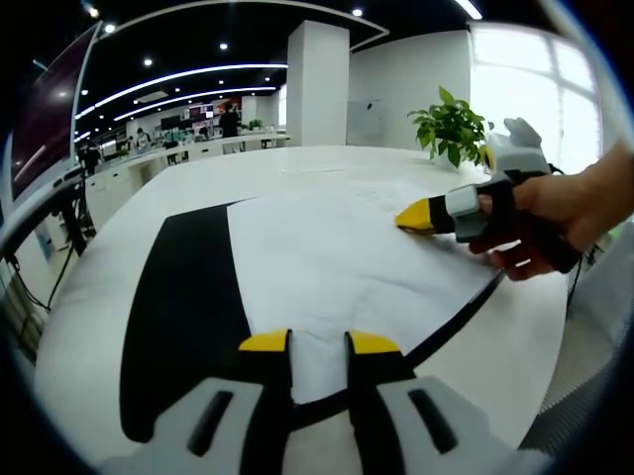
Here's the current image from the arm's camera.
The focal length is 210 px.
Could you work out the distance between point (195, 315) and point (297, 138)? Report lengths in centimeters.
Approximately 293.7 cm.
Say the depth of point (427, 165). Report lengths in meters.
Roughly 0.752 m.
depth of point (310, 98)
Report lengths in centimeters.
Around 236.2 cm.
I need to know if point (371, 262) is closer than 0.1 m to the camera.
No
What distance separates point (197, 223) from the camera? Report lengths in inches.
I'd estimate 10.2 in.
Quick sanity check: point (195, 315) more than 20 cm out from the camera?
No
